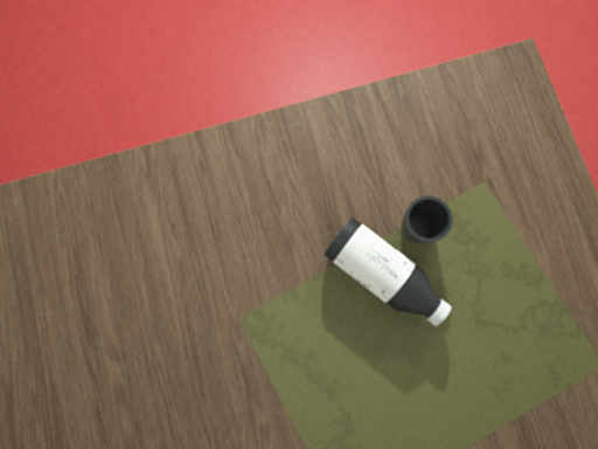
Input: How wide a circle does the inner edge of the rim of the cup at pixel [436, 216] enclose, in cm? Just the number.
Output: 4.7
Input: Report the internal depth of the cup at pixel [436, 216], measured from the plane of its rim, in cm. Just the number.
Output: 6.0
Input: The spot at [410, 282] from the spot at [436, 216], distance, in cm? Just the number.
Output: 9.9
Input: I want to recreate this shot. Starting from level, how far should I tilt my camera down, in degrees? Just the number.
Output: 80
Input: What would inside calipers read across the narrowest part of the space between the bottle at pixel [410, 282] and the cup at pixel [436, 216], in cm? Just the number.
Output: 2.2
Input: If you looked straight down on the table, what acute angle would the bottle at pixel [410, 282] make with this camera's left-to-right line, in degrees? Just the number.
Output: 38
